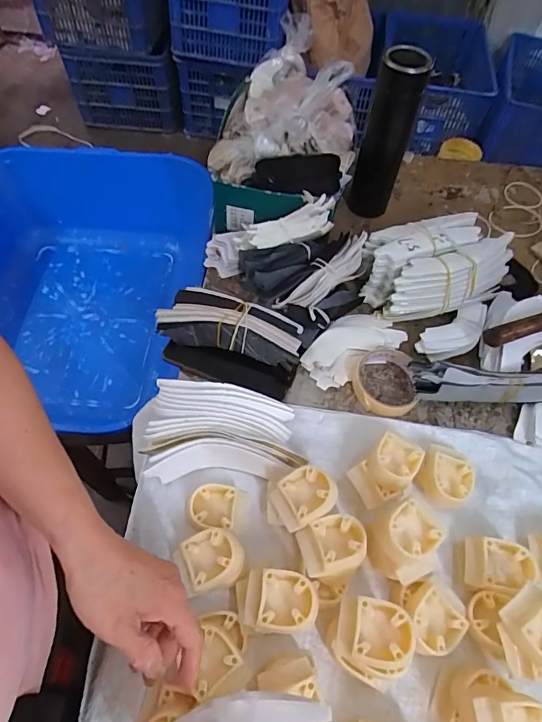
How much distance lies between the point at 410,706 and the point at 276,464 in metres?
0.244

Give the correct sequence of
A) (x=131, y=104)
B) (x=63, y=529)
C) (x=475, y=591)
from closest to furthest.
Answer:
(x=63, y=529)
(x=475, y=591)
(x=131, y=104)

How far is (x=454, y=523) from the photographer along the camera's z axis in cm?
49.1

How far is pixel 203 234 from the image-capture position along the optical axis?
3.062ft

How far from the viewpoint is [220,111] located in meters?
1.760

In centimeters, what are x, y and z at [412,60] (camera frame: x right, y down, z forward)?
(17.7, -37.4, 56.1)

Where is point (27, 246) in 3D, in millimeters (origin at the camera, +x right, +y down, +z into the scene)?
(-533, -252, 985)

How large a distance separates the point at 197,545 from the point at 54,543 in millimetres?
159

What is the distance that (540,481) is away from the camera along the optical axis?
0.517 meters

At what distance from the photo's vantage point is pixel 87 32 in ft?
5.127

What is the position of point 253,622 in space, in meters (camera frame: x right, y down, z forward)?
(-0.015, 0.226, 0.388)

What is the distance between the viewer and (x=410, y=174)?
0.824 m

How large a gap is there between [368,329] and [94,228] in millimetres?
683

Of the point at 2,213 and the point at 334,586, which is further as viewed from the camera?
the point at 2,213

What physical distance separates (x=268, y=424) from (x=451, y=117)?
199.9 cm

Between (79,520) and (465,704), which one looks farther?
(465,704)

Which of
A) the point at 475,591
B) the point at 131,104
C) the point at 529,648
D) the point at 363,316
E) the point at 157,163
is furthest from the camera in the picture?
the point at 131,104

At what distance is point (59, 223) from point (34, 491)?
837 mm

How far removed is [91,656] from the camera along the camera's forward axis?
421 mm

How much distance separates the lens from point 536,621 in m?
0.378

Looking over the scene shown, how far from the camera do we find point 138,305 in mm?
927

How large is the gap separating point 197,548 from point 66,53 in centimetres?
191.1

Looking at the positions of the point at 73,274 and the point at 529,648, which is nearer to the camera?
the point at 529,648
